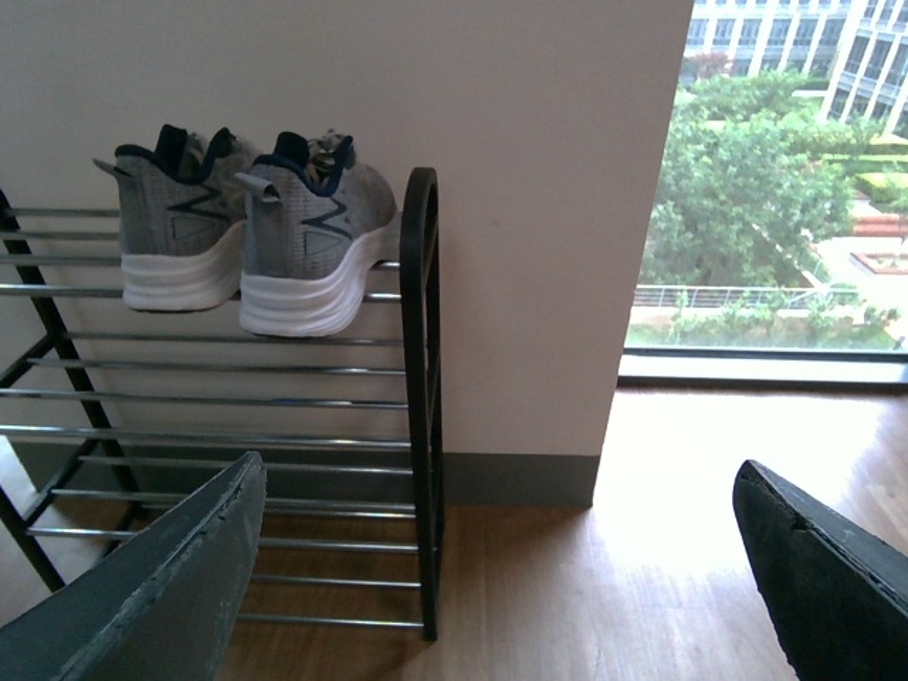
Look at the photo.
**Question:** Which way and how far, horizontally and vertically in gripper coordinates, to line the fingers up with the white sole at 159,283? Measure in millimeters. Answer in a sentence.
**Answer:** To center the white sole at 159,283 on the tool axis, the gripper moves 227 mm left and 97 mm down.

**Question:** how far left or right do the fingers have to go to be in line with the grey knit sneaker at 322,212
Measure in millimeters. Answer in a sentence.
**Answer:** The side-to-side move that centers the gripper on the grey knit sneaker at 322,212 is 102 mm left.

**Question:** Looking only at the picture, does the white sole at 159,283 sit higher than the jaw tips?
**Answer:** Yes.

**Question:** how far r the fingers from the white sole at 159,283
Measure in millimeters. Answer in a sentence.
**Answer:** The gap between the jaw tips and the white sole at 159,283 is about 393 mm.

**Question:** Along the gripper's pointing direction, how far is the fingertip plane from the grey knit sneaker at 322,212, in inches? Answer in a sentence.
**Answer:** Looking down the gripper's axis, the fingertips are behind the grey knit sneaker at 322,212 by 12.4 in.

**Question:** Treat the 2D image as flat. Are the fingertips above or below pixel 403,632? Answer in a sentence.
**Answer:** The fingertips appear above pixel 403,632 in the 2D image.

